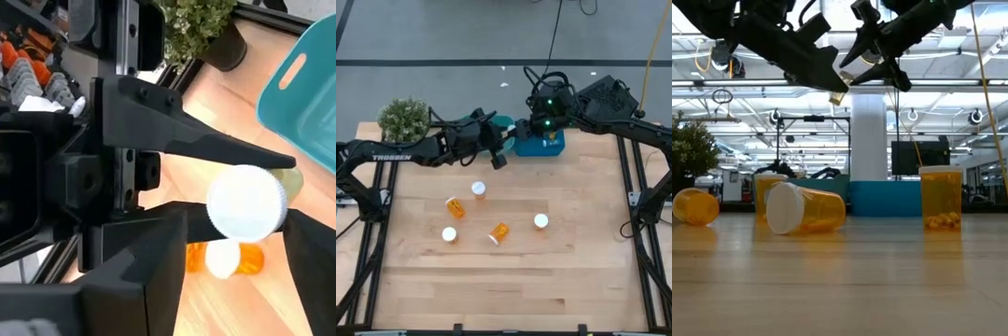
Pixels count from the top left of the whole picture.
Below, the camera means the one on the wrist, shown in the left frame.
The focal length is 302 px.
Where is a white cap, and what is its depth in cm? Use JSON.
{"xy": [245, 202], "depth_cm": 9.8}
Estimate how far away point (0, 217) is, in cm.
10.8
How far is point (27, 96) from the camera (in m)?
2.06
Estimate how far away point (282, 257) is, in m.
0.36
